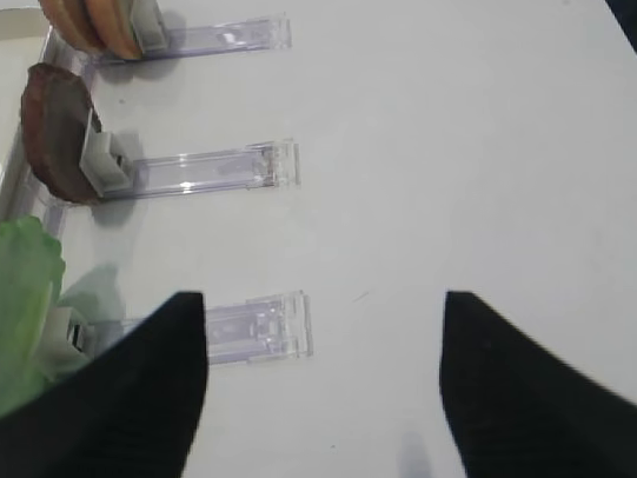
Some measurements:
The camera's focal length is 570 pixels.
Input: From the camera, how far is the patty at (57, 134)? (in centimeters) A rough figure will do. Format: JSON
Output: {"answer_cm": 35}
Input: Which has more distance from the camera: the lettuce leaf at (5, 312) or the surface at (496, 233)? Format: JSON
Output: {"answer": "surface at (496, 233)"}
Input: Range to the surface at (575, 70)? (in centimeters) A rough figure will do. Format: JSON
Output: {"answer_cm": 44}
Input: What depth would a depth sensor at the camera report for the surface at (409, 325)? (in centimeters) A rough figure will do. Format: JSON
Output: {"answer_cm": 34}
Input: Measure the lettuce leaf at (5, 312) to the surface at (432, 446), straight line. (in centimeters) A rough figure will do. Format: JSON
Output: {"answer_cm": 22}
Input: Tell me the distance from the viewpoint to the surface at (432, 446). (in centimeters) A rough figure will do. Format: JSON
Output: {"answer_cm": 31}
